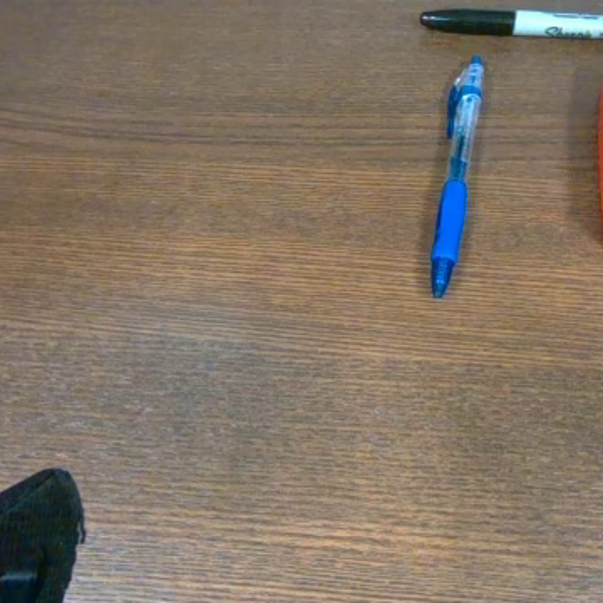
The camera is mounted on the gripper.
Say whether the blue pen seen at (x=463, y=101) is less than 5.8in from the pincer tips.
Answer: no
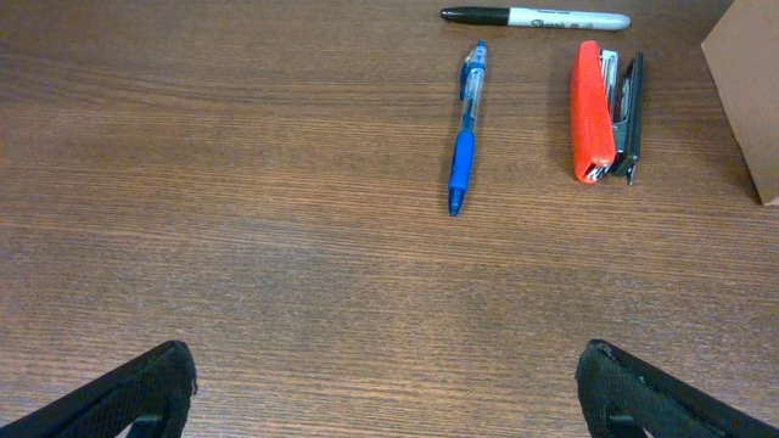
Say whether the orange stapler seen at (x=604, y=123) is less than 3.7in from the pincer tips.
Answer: no
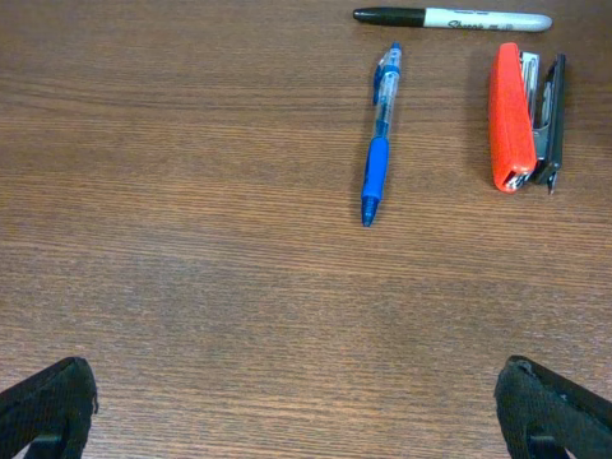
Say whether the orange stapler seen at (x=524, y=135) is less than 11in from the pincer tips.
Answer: yes
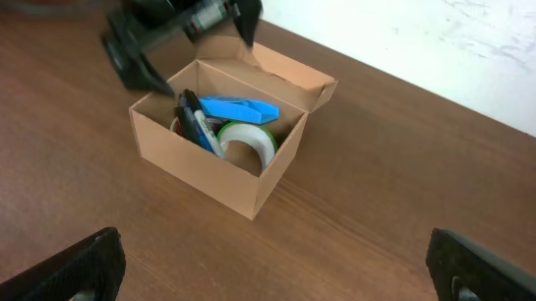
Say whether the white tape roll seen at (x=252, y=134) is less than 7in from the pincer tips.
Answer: no
